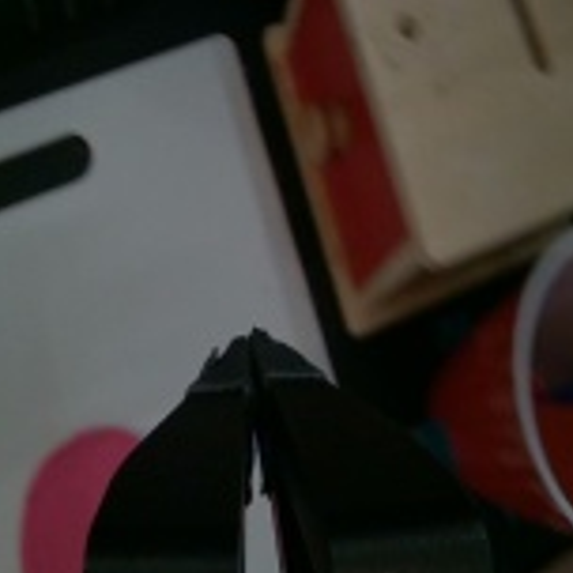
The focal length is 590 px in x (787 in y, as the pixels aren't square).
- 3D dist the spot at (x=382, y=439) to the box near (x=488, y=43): 0.200 meters
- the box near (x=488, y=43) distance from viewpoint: 0.255 meters
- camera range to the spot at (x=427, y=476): 0.083 meters
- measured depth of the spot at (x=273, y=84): 0.351 meters
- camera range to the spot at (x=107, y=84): 0.327 meters
